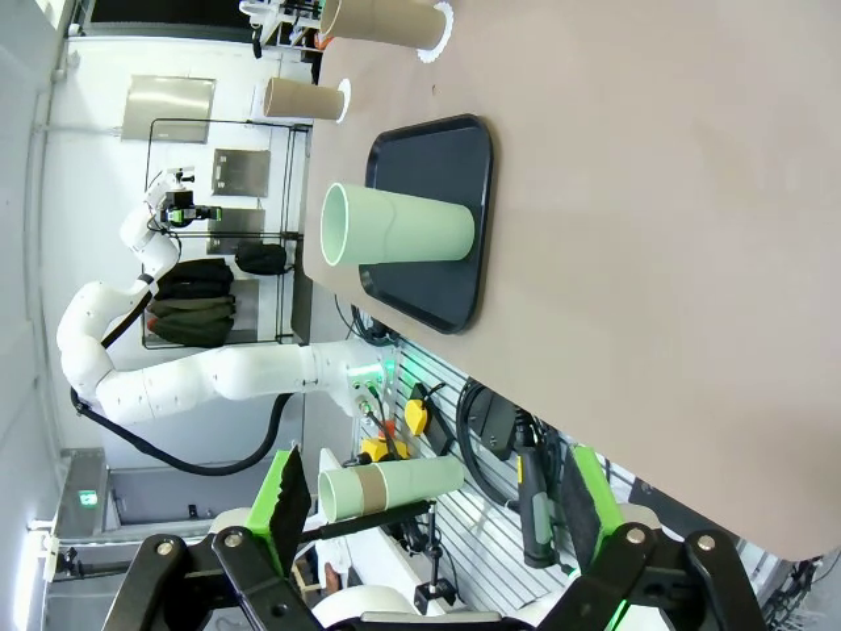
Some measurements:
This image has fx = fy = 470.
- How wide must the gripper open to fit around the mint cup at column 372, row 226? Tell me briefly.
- Approximately 7.3 cm.
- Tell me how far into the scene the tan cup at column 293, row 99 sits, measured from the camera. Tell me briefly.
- Depth: 84.1 cm.
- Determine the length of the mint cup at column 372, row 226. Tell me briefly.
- close to 17.2 cm
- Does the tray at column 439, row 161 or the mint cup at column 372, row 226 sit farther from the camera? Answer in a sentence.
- My answer is the tray.
